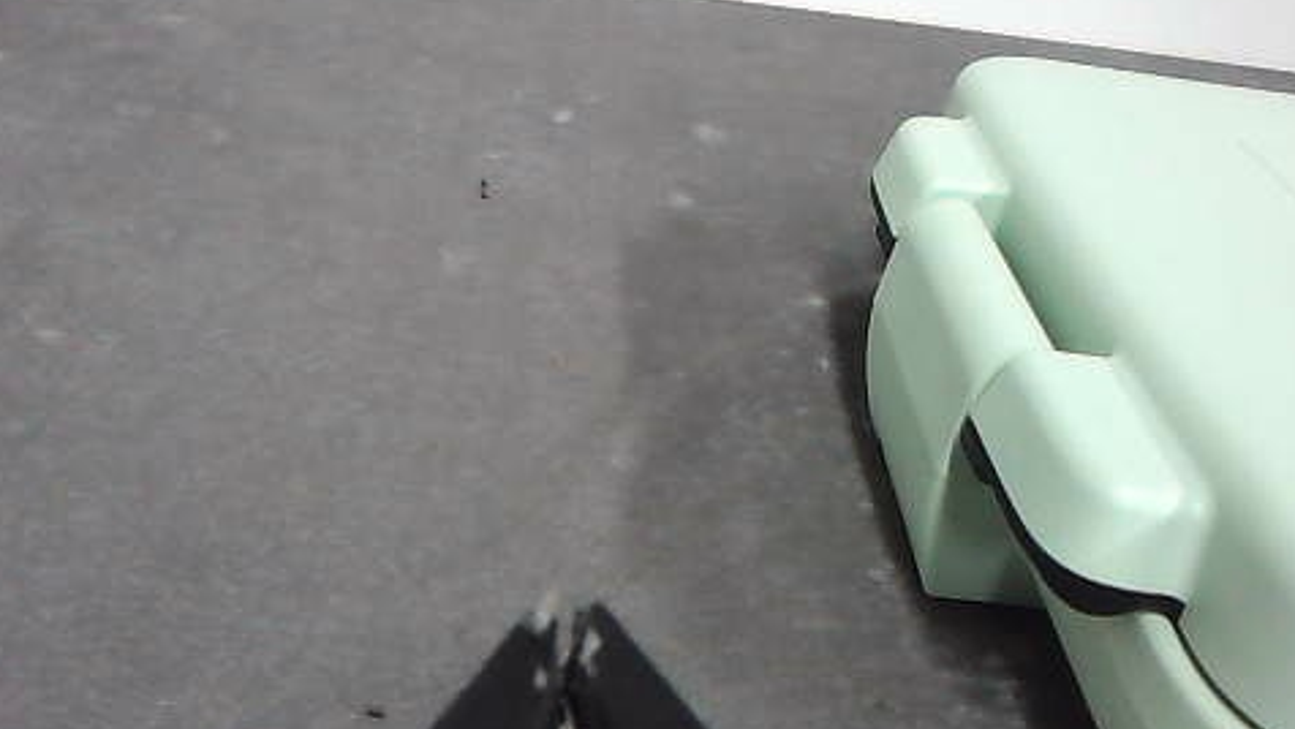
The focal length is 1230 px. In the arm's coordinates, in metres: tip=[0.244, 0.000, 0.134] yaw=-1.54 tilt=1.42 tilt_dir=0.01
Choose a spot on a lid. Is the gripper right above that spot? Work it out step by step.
Lid: pixel (1203, 235)
Spot straight below the gripper: below the picture
Offset right in the picture ≈ 0.150 m
Offset up in the picture ≈ 0.172 m
Picture right, in the arm's axes = (cos(yaw), sin(yaw)) = (cos(-1.54), sin(-1.54)) = (0.031, -1.000)
Picture up, in the arm's axes = (-sin(yaw), cos(yaw)) = (1.000, 0.031)
Move = offset right × picture right + offset up × picture up = 0.150 × (0.031, -1.000) + 0.172 × (1.000, 0.031) = (0.177, -0.145) m
New position = tip + move = (0.244, 0.000) + (0.177, -0.145) = (0.421, -0.145) m
Distance to move = √(0.177² + (-0.145)²) = 0.229 m
Lined up (within 0.02 m)? 0.229 ≥ 0.02, so no
